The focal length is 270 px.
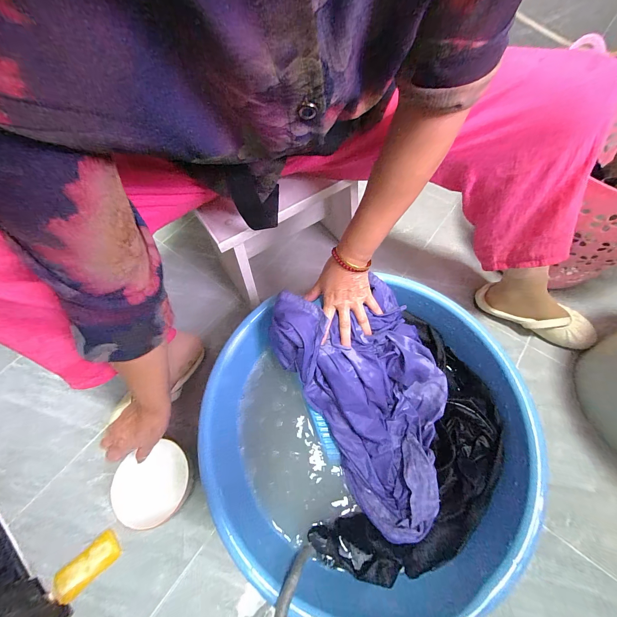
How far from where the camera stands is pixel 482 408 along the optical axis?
439 mm

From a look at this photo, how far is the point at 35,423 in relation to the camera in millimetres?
566

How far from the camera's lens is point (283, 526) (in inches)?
16.46

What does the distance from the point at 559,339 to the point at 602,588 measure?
41.2cm

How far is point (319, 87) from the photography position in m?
0.18

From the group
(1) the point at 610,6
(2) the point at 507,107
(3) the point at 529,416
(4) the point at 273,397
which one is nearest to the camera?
(2) the point at 507,107

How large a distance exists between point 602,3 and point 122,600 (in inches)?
88.54

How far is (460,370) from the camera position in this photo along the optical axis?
48.0 centimetres

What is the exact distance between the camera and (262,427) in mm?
483

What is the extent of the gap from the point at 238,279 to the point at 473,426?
23.36 inches

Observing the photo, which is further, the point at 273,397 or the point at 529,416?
the point at 273,397

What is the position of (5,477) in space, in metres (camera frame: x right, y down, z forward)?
(-0.580, 0.325, 0.519)

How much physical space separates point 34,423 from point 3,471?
0.09 m

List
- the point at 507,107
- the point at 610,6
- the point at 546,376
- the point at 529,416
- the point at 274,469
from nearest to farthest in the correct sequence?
the point at 507,107 < the point at 529,416 < the point at 274,469 < the point at 546,376 < the point at 610,6

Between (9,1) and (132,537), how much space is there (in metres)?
0.67

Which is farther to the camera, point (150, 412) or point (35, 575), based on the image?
point (35, 575)

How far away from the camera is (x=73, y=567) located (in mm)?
456

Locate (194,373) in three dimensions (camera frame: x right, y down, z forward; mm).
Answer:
(-245, 140, 584)

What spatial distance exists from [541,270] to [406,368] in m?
0.38

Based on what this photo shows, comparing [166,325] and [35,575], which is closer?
[166,325]

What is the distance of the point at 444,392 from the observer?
1.405ft

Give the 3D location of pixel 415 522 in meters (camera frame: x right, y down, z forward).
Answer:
(0.150, 0.300, 0.380)

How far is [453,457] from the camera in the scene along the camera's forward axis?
1.408 feet
